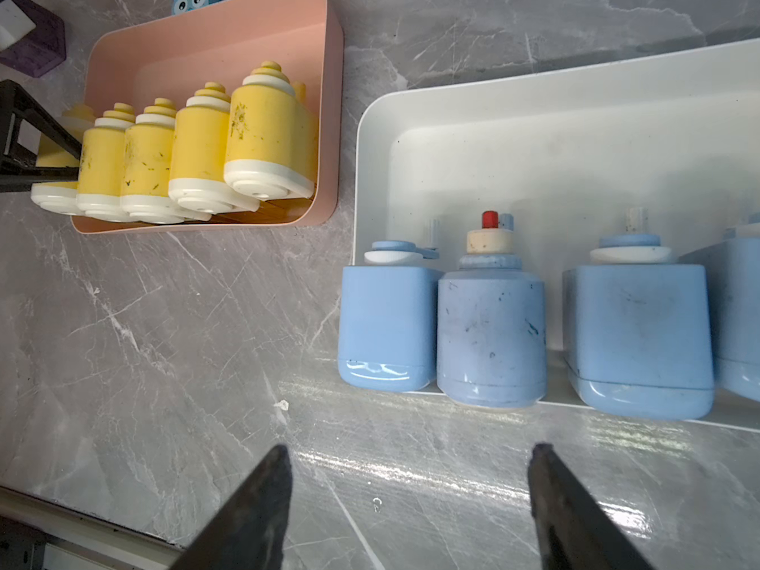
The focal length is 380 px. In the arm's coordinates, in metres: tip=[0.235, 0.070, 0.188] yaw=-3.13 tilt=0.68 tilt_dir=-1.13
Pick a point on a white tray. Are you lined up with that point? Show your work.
White tray: pixel (711, 135)
Going straight down, the gripper lands at: (472, 393)
Offset right in the picture ~ 0.135 m
Offset up in the picture ~ 0.135 m
Picture right, in the arm's axes = (cos(yaw), sin(yaw)) = (cos(-3.13), sin(-3.13)) = (-1.000, -0.012)
Picture up, in the arm's axes = (-sin(yaw), cos(yaw)) = (0.012, -1.000)
Move = offset right * picture right + offset up * picture up = 0.135 * (-1.000, -0.012) + 0.135 * (0.012, -1.000) = (-0.133, -0.137) m
Target = tip + move = (0.235, 0.070) + (-0.133, -0.137) = (0.102, -0.067) m
Distance to move = sqrt((-0.133)**2 + (-0.137)**2) = 0.191 m
Lined up (within 0.02 m)? 0.191 >= 0.02, so no
